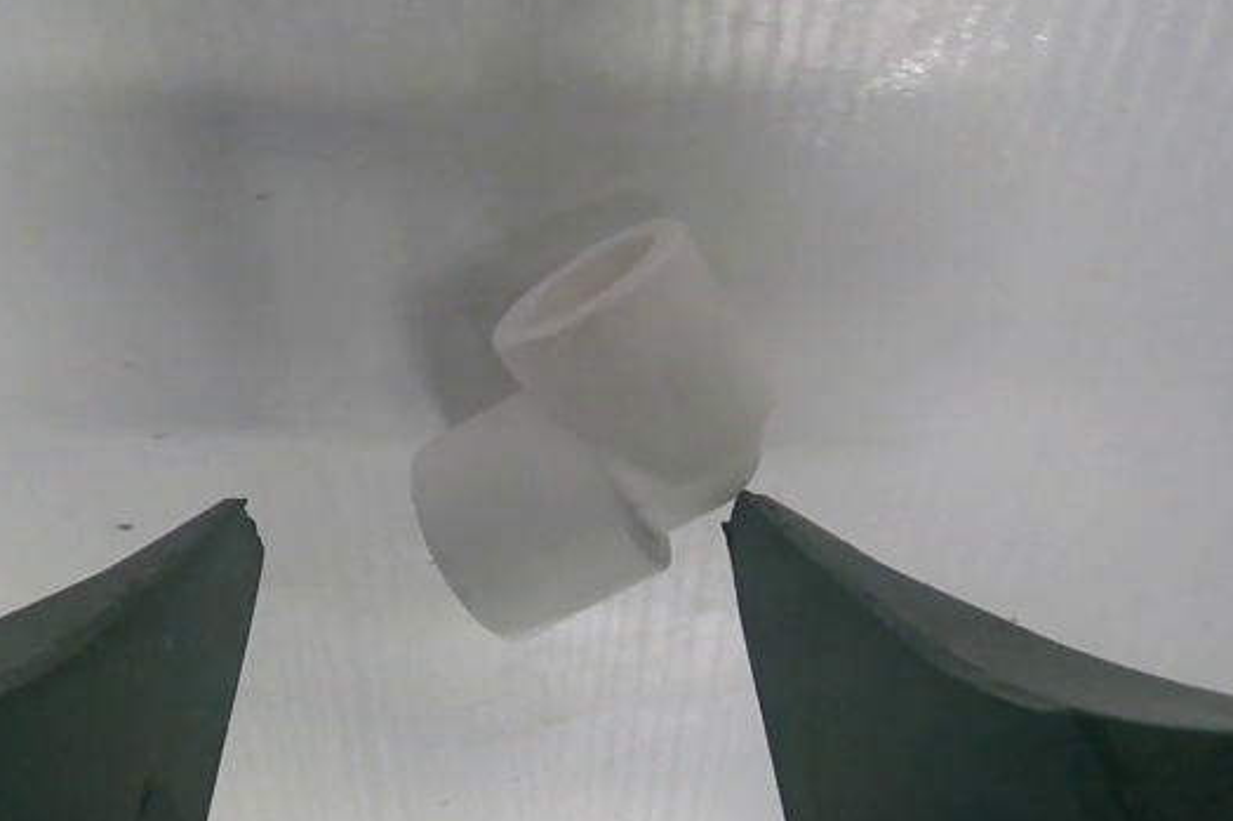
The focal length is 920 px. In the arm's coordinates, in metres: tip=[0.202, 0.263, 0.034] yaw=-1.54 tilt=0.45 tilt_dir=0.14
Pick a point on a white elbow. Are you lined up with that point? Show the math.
White elbow: at (596, 431)
Where the gripper would land: (495, 515)
Offset right in the picture ≈ 0.016 m
Offset up in the picture ≈ 0.017 m
Picture right, in the arm's axes = (cos(yaw), sin(yaw)) = (cos(-1.54), sin(-1.54)) = (0.031, -1.000)
Picture up, in the arm's axes = (-sin(yaw), cos(yaw)) = (1.000, 0.031)
Move = offset right · picture right + offset up · picture up = 0.016 · (0.031, -1.000) + 0.017 · (1.000, 0.031) = (0.017, -0.015) m
Goal = tip + move = (0.202, 0.263) + (0.017, -0.015) = (0.219, 0.248) m
Length of the move = √(0.017² + (-0.015)²) = 0.023 m
Lined up (within 0.02 m)? 0.023 ≥ 0.02, so no
